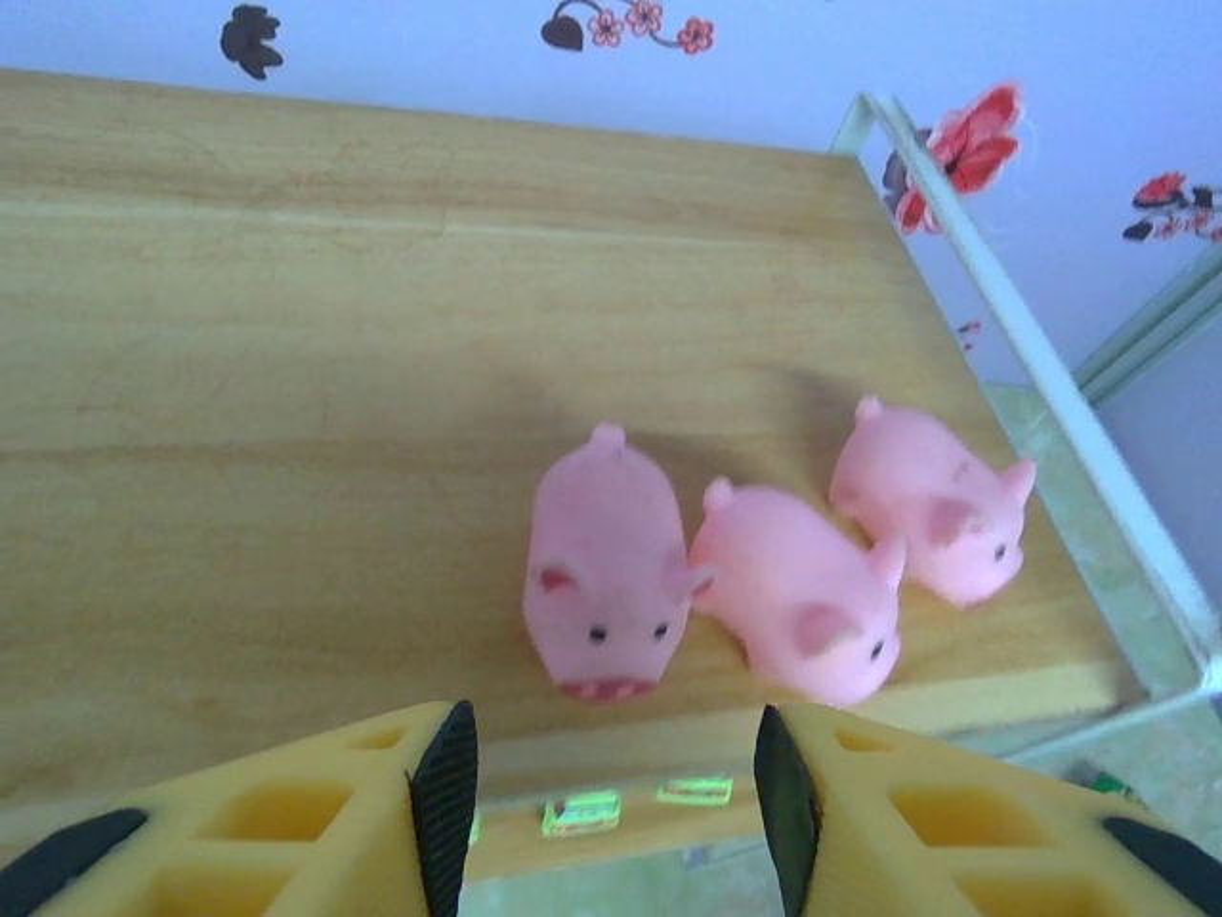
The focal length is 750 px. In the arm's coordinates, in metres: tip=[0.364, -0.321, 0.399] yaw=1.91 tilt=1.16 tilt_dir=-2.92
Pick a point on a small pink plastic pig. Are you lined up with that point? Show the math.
Small pink plastic pig: pixel (905, 478)
Where the gripper would land if it went straight down: (548, 780)
Error right in the image ≈ 0.068 m
Error up in the image ≈ 0.060 m
Image right, in the arm's axes = (cos(yaw), sin(yaw)) = (cos(1.91), sin(1.91)) = (-0.333, 0.943)
Image up, in the arm's axes = (-sin(yaw), cos(yaw)) = (-0.943, -0.333)
Move = error right × image right + error up × image up = 0.068 × (-0.333, 0.943) + 0.060 × (-0.943, -0.333) = (-0.079, 0.044) m
New position = tip + move = (0.364, -0.321) + (-0.079, 0.044) = (0.285, -0.277) m
Distance to move = √((-0.079)² + 0.044²) = 0.090 m
Lined up (within 0.02 m)? 0.090 ≥ 0.02, so no
